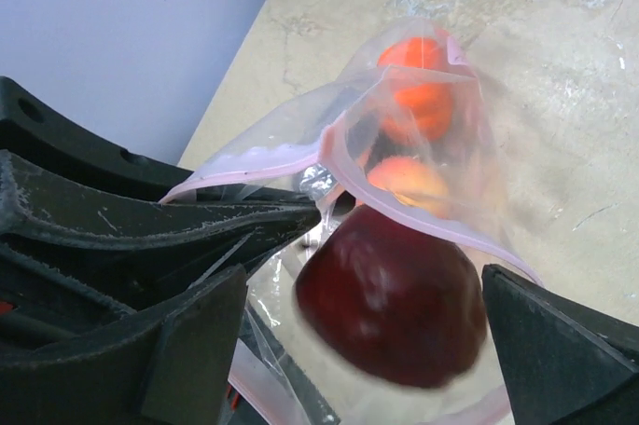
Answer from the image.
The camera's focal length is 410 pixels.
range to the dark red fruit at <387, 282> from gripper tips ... 0.9 cm
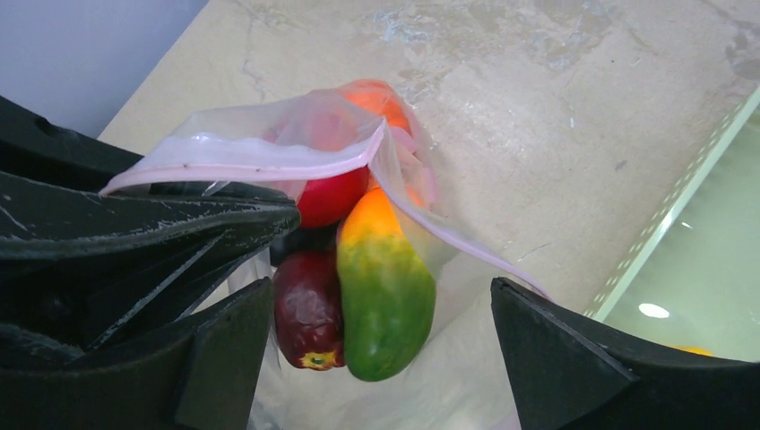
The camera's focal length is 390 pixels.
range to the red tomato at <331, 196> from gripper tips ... 11.4 cm
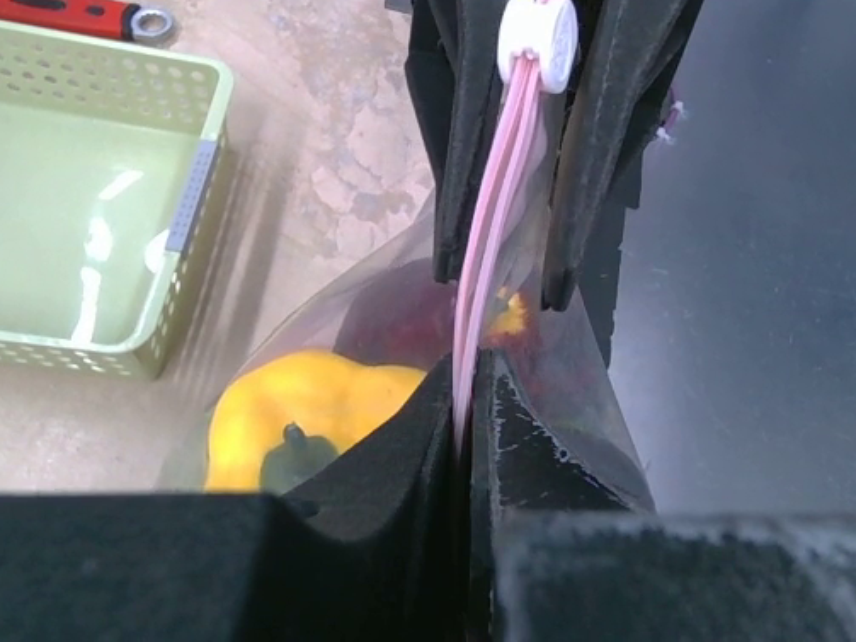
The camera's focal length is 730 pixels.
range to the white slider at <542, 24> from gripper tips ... 6.7 cm
